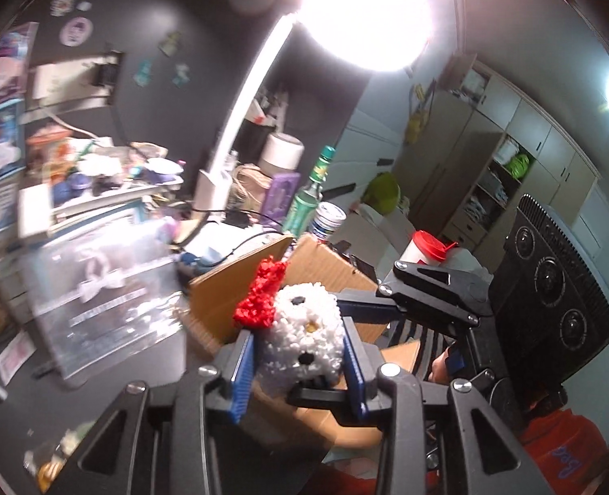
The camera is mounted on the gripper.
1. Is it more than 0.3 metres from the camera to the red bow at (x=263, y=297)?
nope
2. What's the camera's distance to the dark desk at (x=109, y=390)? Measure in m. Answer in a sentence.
The dark desk at (x=109, y=390) appears at a camera distance of 0.196 metres.
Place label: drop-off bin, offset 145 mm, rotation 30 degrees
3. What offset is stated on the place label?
145 mm
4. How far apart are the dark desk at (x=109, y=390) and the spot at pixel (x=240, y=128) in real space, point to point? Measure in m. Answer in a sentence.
The Euclidean distance from the dark desk at (x=109, y=390) to the spot at pixel (x=240, y=128) measures 0.579 metres.
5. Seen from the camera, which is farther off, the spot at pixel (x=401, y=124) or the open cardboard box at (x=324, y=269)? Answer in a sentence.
Ranking the spot at pixel (x=401, y=124) and the open cardboard box at (x=324, y=269) by depth, the farther comes out as the spot at pixel (x=401, y=124).
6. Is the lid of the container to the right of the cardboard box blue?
No, the lid of that container is red.
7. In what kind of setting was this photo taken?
It was taken indoors, in a room with a cluttered dark desk and tall cabinets.
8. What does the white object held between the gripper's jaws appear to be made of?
It appears to be made of soft, textured yarn or a similar fabric.
